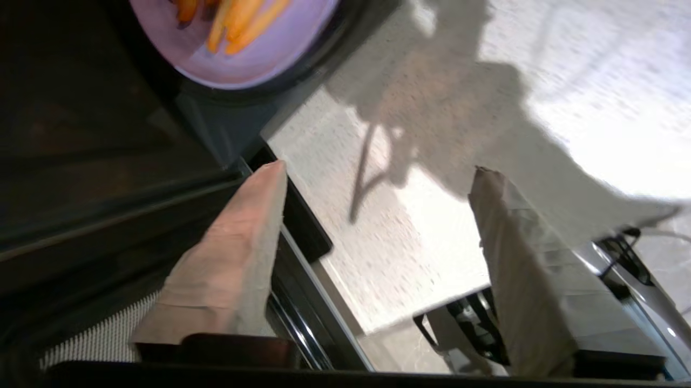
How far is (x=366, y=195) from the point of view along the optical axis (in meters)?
0.327

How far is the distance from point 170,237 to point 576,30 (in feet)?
1.092

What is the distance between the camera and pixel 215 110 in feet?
1.021

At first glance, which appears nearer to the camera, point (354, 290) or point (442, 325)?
point (354, 290)

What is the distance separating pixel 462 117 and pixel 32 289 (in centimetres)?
30.5

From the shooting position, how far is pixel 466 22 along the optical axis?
0.848 ft

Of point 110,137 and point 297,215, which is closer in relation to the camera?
point 110,137

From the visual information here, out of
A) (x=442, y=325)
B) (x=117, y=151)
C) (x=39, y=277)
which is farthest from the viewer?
(x=442, y=325)

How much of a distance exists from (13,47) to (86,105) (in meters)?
0.055

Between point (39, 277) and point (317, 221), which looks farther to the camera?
point (317, 221)

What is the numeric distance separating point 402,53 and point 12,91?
28.4 cm

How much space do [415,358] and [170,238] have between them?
4.218 ft

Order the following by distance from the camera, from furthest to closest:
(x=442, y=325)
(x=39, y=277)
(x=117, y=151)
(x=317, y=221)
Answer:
(x=442, y=325), (x=317, y=221), (x=117, y=151), (x=39, y=277)

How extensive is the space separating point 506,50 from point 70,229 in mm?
324

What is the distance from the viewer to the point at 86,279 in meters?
0.221

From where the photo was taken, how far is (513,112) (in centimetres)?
26.2

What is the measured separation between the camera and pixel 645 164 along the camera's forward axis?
0.784 ft

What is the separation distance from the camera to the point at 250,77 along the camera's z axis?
0.244 meters

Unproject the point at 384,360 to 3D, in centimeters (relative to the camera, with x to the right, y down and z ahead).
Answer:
(14.8, 67.1, 141.3)

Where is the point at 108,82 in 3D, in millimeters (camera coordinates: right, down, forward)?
(-202, -96, 288)

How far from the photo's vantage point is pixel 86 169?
25.0cm

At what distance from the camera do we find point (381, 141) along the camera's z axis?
1.010 ft

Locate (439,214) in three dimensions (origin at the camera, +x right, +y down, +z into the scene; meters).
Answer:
(0.080, 0.016, 0.305)
